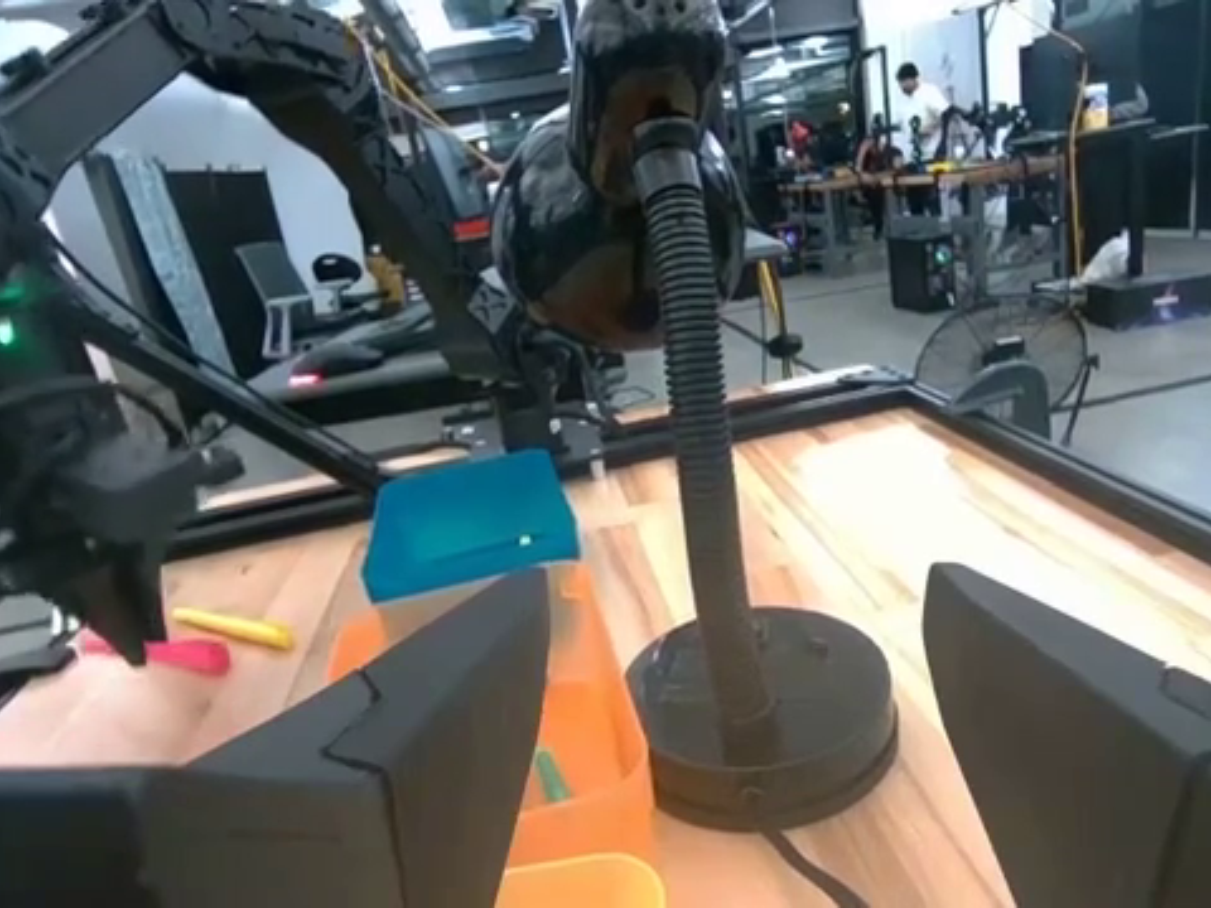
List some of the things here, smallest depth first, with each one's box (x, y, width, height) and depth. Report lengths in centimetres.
1. black desk lamp: [492, 0, 404, 830], 35.7 cm
2. orange plastic bin: [328, 565, 328, 303], 41.4 cm
3. yellow marker: [172, 608, 121, 43], 54.1 cm
4. teal plastic container: [361, 451, 219, 152], 62.9 cm
5. black floor fan: [913, 293, 179, 113], 280.0 cm
6. black box: [886, 217, 70, 96], 466.5 cm
7. gray office chair: [235, 242, 78, 119], 538.6 cm

